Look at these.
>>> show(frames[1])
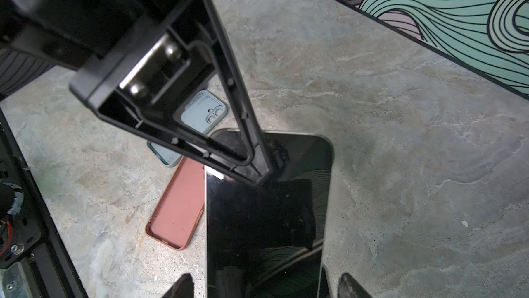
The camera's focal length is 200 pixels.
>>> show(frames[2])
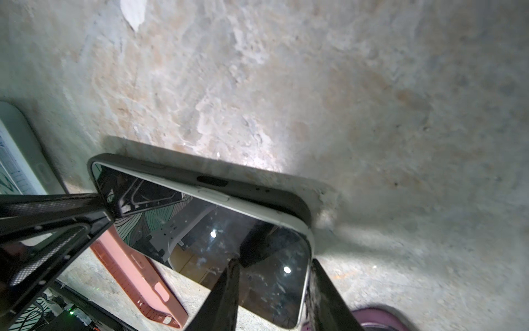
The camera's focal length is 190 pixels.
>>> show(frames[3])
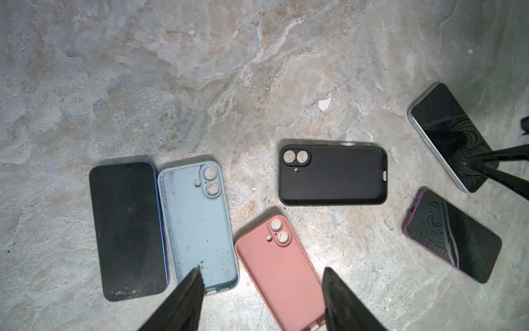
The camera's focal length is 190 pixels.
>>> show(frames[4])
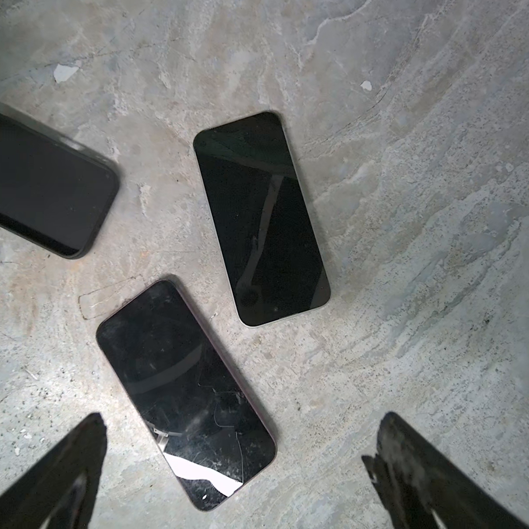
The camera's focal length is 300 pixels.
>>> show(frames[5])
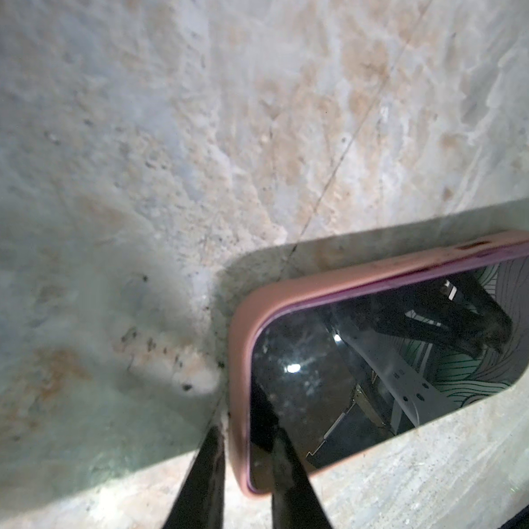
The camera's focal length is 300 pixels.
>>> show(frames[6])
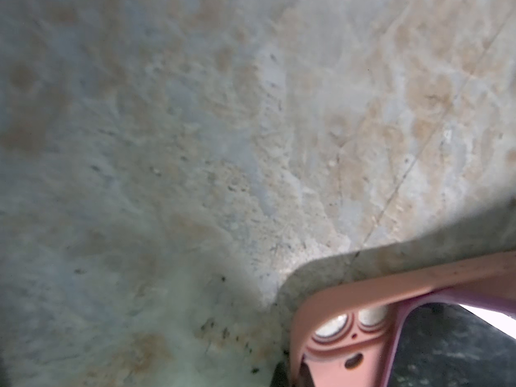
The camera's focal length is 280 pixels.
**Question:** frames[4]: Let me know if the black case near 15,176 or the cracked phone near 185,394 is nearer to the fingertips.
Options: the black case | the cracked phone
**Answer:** the cracked phone

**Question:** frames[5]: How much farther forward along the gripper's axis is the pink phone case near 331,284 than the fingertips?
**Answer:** 1.2 cm

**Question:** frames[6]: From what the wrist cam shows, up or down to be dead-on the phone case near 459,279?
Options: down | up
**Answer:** up

